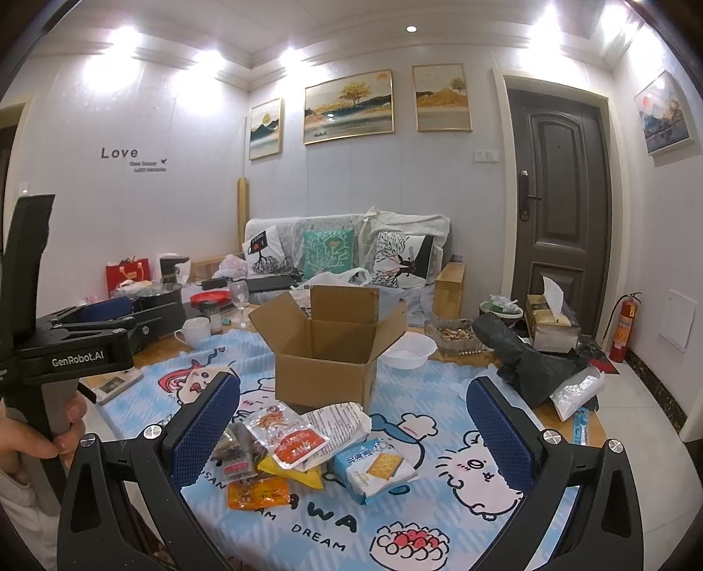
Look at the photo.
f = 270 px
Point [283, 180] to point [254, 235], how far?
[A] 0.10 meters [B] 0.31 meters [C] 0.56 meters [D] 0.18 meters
[C]
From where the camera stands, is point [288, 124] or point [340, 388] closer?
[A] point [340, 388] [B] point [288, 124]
[A]
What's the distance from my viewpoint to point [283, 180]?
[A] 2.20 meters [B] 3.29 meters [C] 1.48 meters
[A]
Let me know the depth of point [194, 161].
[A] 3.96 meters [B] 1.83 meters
[B]
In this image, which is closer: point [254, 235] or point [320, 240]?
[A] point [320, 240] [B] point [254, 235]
[A]
